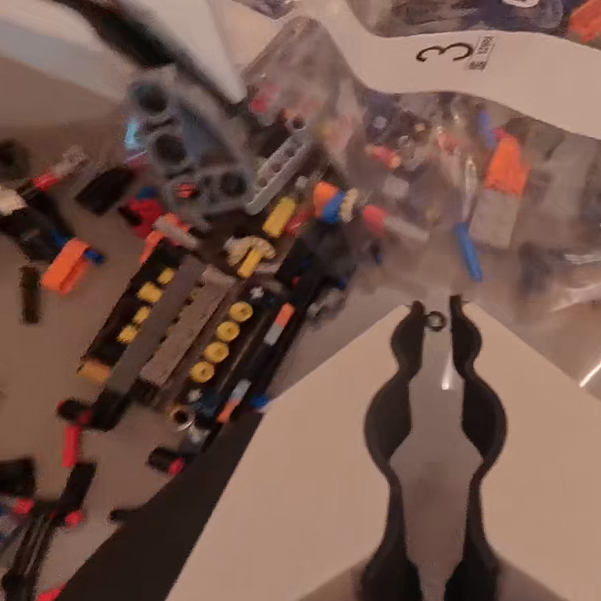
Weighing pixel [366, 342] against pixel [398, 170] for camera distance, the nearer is pixel [366, 342].
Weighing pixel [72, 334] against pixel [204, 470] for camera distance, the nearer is pixel [204, 470].
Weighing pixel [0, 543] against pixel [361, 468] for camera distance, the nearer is pixel [361, 468].
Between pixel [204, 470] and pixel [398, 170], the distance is 16.4 cm.
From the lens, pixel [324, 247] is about 22.9 cm away.
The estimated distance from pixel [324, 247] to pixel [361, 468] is 15.5 cm.
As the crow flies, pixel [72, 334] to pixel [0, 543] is 8.0 cm.
